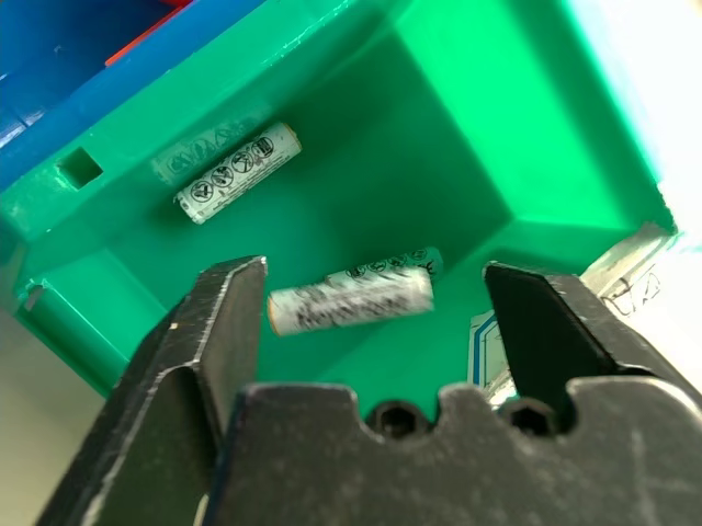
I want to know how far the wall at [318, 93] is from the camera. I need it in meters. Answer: The wall at [318, 93] sits about 0.197 m away.
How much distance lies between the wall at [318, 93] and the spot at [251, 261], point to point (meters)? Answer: Just about 0.129 m.
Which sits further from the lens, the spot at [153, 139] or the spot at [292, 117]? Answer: The spot at [292, 117] is farther.
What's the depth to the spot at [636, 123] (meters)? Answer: Close to 0.124 m.
